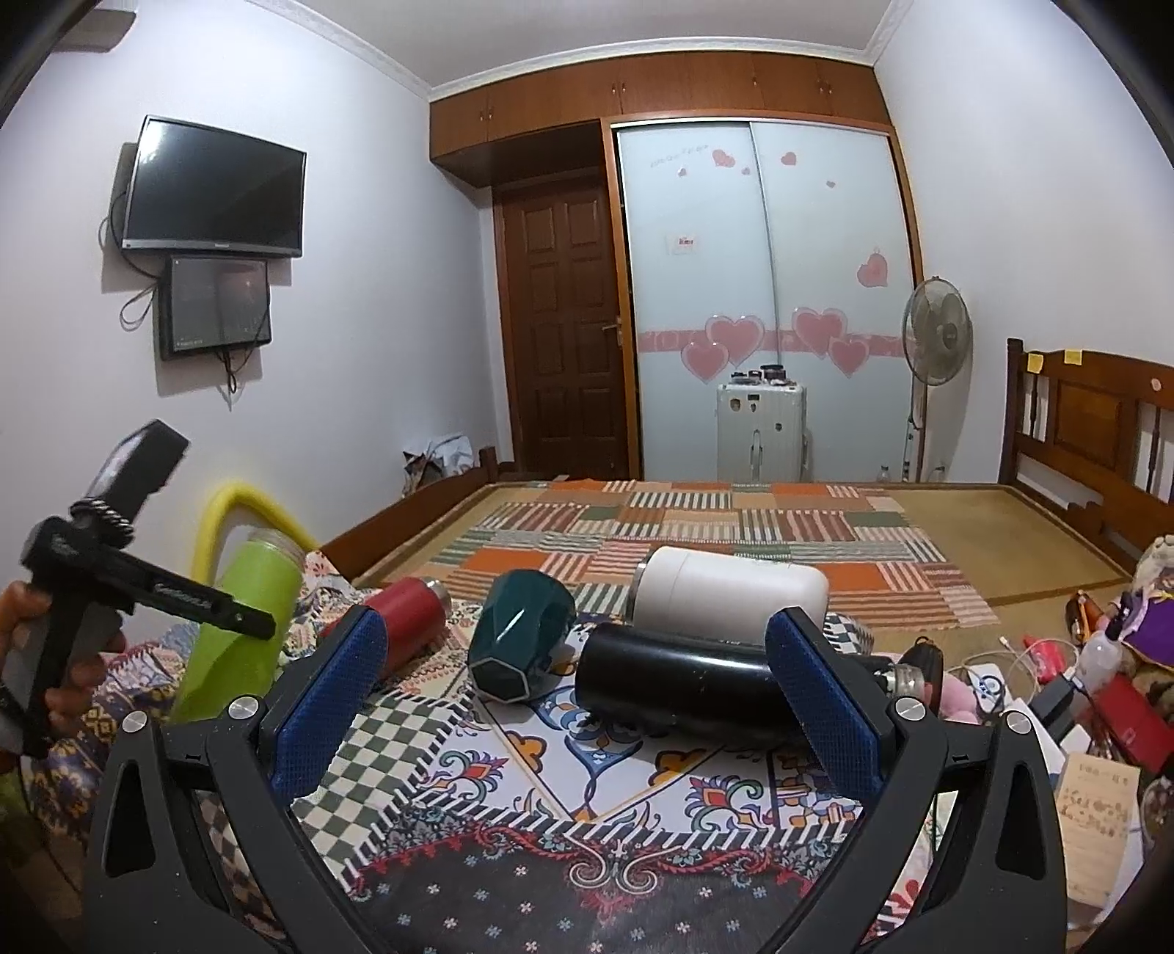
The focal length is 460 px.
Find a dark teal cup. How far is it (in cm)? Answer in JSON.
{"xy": [522, 635], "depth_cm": 28.9}
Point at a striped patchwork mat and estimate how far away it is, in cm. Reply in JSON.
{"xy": [698, 522], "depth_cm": 107.3}
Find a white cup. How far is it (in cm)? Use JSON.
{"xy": [727, 595], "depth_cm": 27.6}
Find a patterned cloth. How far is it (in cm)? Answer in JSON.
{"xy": [514, 771], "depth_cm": 22.7}
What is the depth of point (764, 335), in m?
1.904
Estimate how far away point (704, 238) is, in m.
1.845
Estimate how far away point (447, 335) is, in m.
2.372
